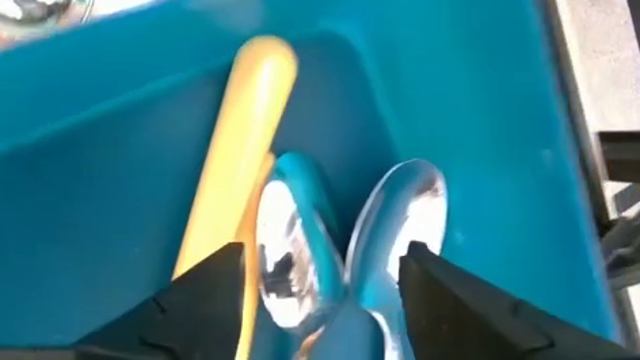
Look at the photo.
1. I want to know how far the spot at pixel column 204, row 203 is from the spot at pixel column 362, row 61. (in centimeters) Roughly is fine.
~8 cm.
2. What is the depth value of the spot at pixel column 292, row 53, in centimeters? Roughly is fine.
~14 cm.
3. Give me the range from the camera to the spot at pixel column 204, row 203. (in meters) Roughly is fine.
~0.13 m.
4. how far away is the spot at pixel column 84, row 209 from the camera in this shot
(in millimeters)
~130 mm.
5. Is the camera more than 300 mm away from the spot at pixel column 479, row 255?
No.
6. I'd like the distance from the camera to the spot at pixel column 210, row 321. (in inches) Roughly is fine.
~3 in.
